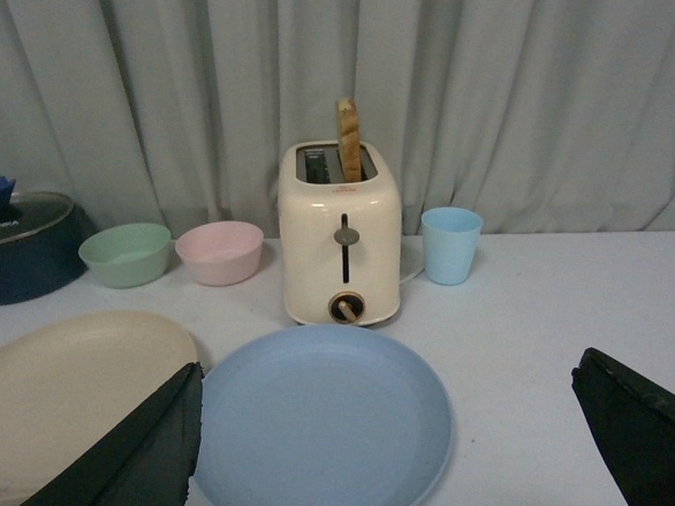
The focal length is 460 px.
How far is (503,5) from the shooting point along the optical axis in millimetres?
540

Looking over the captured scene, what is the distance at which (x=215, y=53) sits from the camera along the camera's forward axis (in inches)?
21.75

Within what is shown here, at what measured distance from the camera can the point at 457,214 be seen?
0.623m

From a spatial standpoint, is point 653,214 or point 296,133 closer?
point 296,133

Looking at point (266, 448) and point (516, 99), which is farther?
point (516, 99)

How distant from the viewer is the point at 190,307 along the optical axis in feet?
1.877

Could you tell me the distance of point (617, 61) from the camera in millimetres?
584

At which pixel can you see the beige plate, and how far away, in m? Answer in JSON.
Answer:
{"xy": [68, 395], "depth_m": 0.434}

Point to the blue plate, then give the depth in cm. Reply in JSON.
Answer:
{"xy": [320, 424], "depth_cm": 40.2}

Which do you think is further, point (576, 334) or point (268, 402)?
point (576, 334)

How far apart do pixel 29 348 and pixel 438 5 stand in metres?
0.610

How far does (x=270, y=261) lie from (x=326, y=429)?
1.061 ft

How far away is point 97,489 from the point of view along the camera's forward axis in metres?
0.067

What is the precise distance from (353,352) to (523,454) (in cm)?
18.3

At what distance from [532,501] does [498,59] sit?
0.491 m

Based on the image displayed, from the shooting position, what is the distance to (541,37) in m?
0.572

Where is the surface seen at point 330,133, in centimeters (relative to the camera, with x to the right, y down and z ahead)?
(-1.0, -16.3, 62.8)

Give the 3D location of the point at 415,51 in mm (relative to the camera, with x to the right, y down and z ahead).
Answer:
(95, -247, 566)

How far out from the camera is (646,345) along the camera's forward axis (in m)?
0.503
